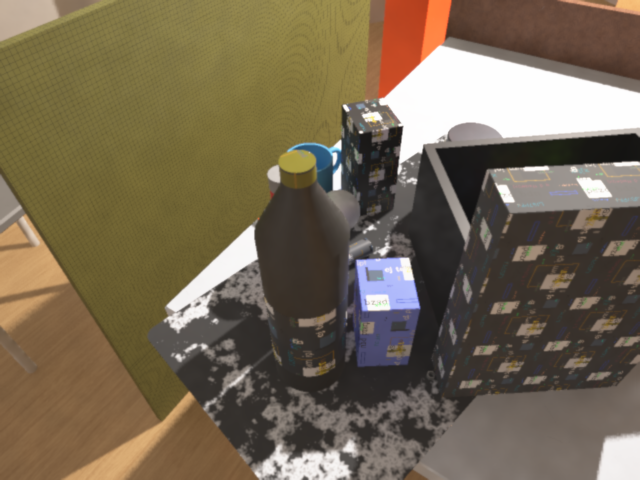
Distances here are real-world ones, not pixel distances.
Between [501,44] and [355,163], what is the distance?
0.73 m

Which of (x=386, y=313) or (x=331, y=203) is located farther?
(x=386, y=313)

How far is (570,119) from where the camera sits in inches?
38.12

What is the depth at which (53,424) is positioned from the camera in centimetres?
125.8

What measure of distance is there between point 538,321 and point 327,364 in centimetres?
22.5

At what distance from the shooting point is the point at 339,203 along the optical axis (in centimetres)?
70.9

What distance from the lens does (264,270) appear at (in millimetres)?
431

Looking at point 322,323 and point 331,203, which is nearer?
point 331,203

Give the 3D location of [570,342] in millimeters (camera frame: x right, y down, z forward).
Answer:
(256, 105, 485)

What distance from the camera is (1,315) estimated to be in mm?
1505

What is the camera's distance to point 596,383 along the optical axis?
0.56 metres

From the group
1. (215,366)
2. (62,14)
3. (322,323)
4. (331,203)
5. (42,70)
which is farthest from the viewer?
(62,14)

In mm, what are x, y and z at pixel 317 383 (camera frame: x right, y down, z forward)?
(-3, 169, 556)

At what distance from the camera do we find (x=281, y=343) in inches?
20.02

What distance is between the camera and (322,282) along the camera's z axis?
0.42m

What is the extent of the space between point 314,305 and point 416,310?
127 mm

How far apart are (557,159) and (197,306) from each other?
540 mm
